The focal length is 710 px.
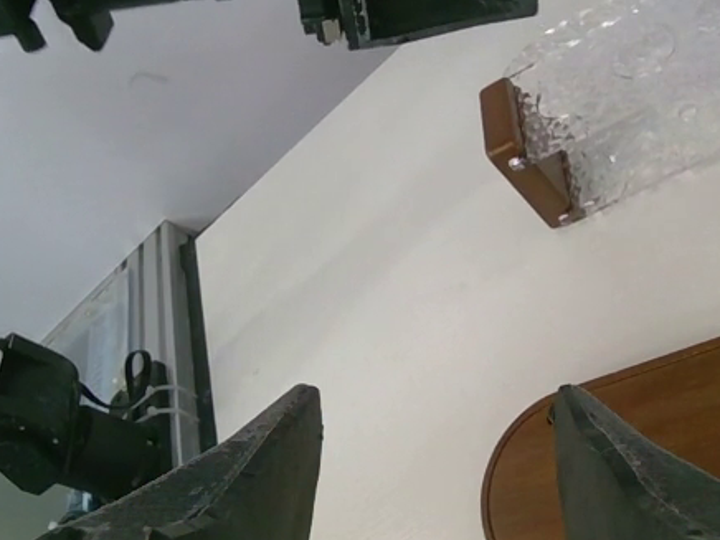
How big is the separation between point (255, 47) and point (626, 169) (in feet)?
1.431

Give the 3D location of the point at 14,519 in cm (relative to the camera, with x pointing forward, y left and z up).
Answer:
(67.7, 31.4, -23.0)

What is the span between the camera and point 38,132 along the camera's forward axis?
0.737 metres

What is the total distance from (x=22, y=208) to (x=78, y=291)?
0.119 m

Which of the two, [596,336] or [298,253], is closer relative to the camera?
[596,336]

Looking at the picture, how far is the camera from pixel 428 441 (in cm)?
41.3

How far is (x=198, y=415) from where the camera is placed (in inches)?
23.63

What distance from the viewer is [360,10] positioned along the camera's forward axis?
0.998 ft

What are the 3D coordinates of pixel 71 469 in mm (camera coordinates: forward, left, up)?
(538, 208, -147)

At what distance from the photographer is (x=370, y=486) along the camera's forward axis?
426 millimetres

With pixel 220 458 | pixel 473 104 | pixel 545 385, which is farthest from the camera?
pixel 473 104

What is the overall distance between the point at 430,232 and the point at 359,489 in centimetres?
18.7

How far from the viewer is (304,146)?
70.2 cm

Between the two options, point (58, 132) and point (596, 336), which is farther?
point (58, 132)

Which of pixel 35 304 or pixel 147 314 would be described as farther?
pixel 35 304

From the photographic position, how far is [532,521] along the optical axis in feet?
1.025

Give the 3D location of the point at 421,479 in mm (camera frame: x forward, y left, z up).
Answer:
(402, -36, -121)

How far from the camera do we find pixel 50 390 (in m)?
0.531

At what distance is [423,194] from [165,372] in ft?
0.916

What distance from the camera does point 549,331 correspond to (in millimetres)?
393

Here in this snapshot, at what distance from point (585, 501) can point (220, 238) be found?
639 millimetres

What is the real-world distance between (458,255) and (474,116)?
12.6 centimetres

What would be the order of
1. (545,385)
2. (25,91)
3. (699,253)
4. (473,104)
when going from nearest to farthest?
(699,253)
(545,385)
(473,104)
(25,91)
